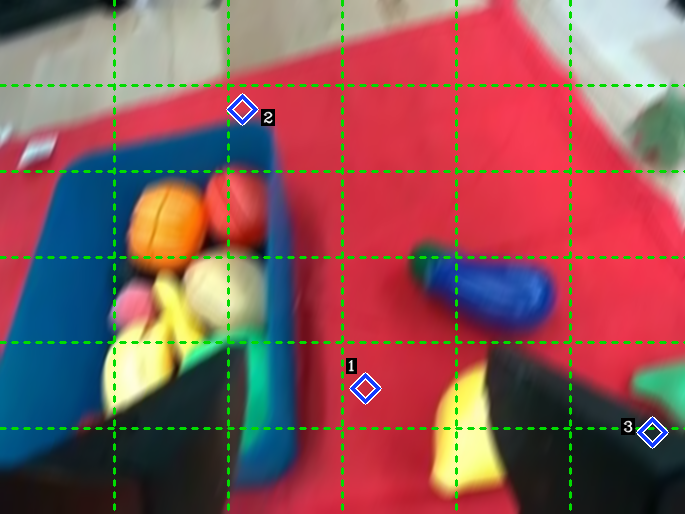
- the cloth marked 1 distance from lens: 25.3 centimetres
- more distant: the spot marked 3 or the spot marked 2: the spot marked 2
